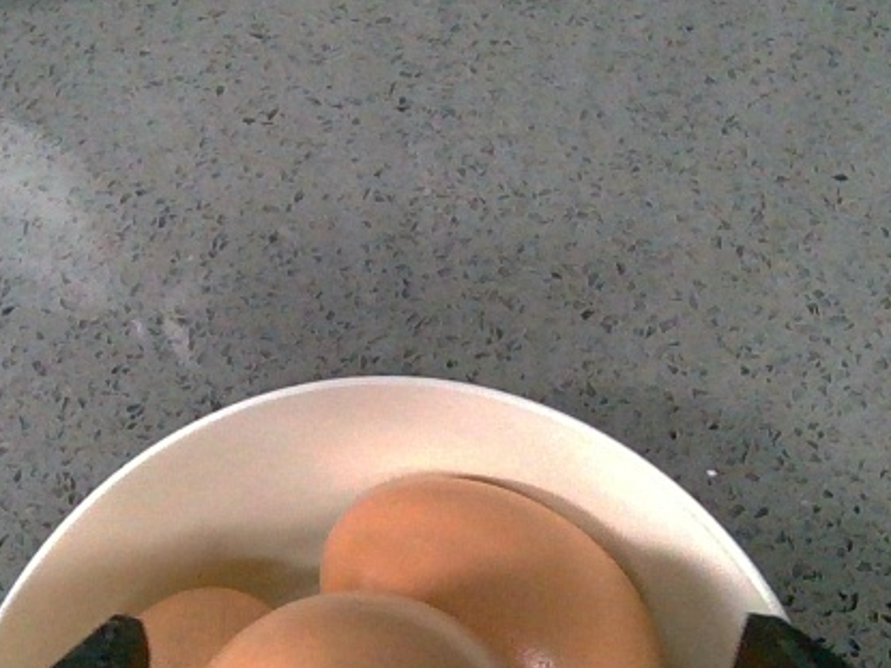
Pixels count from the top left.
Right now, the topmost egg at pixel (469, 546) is 2.8cm from the gripper tips.
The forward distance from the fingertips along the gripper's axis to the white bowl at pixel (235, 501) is 4.1cm.
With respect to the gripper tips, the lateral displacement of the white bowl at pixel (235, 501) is 2.8cm left.
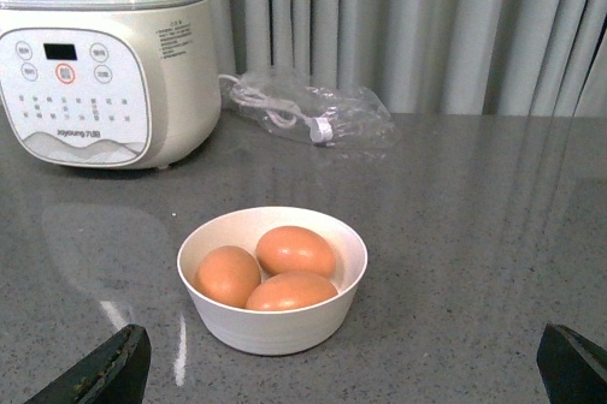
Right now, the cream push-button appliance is 41.5cm from the gripper tips.
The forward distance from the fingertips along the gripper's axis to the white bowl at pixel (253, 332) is 12.7cm.
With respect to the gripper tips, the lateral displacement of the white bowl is 3.2cm left.
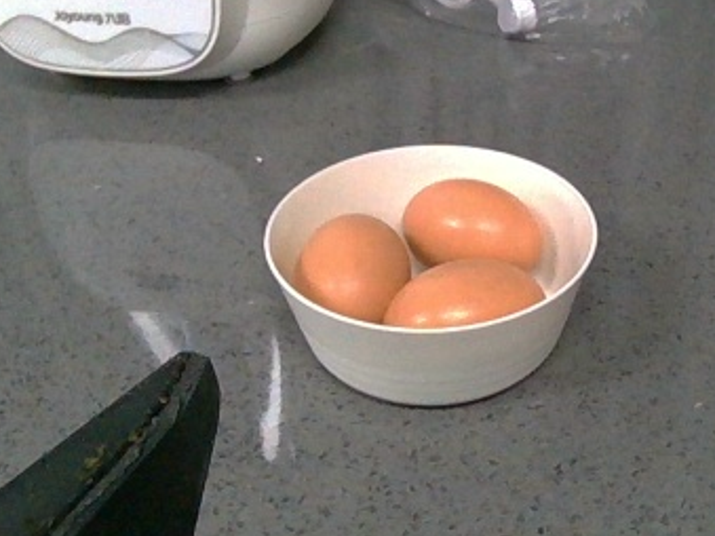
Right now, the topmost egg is 22.7cm from the gripper tips.
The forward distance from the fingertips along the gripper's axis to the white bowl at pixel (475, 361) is 13.0cm.
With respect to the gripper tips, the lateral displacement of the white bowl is 0.8cm left.
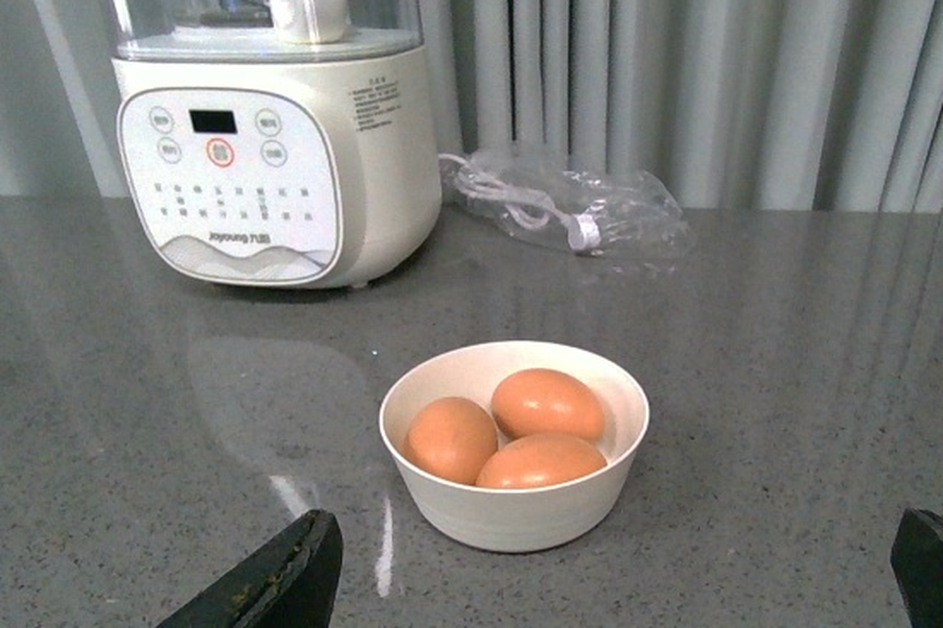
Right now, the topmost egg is 22.7cm from the gripper tips.
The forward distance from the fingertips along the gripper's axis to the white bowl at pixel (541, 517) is 12.9cm.
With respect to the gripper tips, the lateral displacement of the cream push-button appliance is 18.2cm left.
